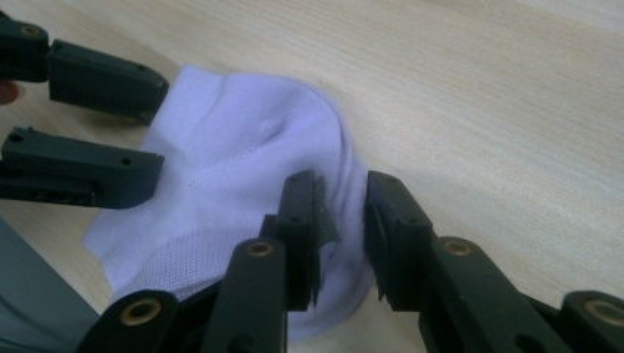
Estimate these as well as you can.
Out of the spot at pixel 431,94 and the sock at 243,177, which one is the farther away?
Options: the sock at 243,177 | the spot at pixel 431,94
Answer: the spot at pixel 431,94
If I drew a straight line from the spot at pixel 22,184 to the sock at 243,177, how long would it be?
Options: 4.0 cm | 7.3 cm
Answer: 7.3 cm
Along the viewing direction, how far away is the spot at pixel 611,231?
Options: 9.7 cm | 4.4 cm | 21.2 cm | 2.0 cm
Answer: 9.7 cm
